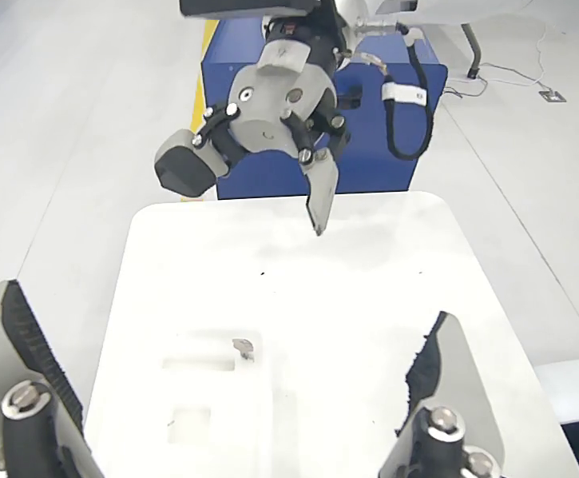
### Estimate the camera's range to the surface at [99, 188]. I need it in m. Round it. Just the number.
1.7

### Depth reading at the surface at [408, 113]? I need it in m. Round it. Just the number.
0.7

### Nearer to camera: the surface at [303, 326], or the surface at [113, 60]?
surface at [303, 326]

